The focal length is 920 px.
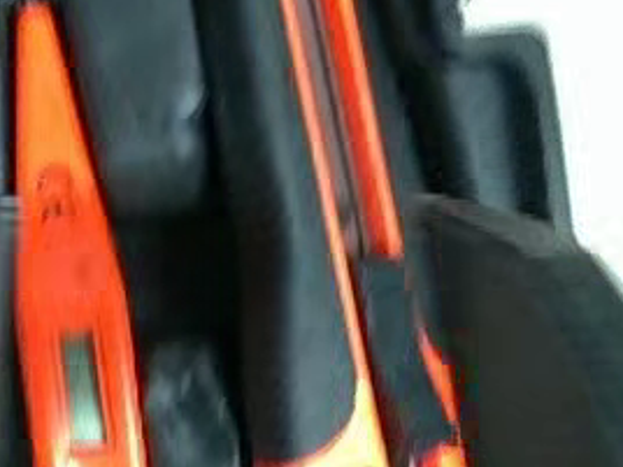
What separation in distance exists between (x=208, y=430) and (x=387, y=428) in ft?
0.090

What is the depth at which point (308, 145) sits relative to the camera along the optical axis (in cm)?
14.4

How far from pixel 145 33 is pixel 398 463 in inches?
3.06

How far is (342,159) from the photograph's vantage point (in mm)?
148

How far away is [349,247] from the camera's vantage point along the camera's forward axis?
147 mm

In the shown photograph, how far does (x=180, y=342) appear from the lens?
0.147 m

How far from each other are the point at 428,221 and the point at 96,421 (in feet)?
0.186

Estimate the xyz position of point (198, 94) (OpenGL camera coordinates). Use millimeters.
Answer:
(-18, 22, -147)

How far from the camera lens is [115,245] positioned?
14.4 centimetres

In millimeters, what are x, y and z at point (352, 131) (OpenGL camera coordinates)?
(6, 16, -149)

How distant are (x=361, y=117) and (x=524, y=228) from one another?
0.047m

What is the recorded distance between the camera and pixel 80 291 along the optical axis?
13.7 cm

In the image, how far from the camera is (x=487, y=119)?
0.158 meters

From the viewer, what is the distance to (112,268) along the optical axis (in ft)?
0.457

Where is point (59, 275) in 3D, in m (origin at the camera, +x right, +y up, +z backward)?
(-0.038, -0.007, -0.136)

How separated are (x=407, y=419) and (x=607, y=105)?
76 mm

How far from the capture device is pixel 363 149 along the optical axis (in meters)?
0.149

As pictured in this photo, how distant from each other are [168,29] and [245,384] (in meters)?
0.058
